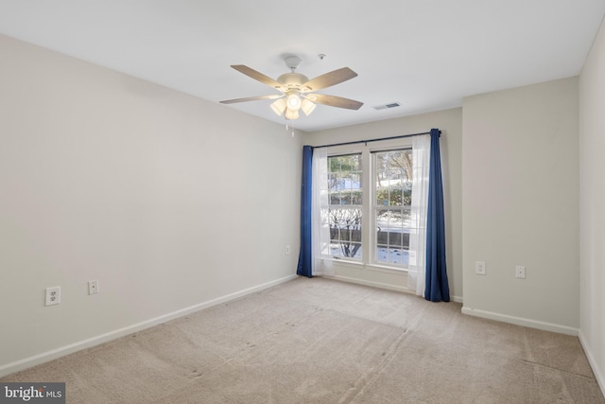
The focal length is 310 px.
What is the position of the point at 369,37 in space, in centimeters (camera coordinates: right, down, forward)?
(48, -119, 224)

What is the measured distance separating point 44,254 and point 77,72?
1521 millimetres

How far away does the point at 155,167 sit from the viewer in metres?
3.16

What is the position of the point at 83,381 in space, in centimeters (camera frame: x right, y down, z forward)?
(-153, 125, 216)

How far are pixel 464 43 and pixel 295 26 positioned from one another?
1.28m

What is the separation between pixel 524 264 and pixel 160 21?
3826 mm

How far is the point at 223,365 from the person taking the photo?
7.79ft

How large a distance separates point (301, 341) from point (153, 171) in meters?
2.19

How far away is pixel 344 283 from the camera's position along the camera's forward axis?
186 inches

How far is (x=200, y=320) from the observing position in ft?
10.7

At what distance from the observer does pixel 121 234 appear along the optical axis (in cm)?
289

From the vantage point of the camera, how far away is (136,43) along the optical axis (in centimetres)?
235

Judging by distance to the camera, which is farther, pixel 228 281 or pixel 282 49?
pixel 228 281

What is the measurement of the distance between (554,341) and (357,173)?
118 inches

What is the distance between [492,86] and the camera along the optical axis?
124 inches

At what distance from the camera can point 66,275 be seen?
254 cm

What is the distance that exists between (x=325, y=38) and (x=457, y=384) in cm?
261

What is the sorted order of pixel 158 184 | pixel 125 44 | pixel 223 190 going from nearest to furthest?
1. pixel 125 44
2. pixel 158 184
3. pixel 223 190

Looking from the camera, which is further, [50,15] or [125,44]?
[125,44]

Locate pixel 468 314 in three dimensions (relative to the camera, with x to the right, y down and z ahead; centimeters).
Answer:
(183, 124, 341)

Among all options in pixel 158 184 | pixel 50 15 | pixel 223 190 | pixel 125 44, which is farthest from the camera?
pixel 223 190

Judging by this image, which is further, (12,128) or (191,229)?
(191,229)

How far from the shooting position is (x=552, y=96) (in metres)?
2.99
